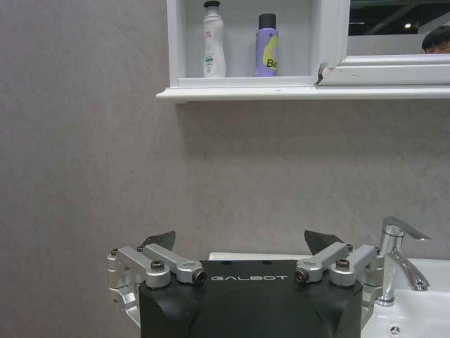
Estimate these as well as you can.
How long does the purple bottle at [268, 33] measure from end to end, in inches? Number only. 5
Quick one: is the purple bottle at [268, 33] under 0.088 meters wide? yes
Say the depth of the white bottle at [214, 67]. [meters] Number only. 0.55
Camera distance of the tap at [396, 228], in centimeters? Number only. 55
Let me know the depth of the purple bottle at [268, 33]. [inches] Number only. 21
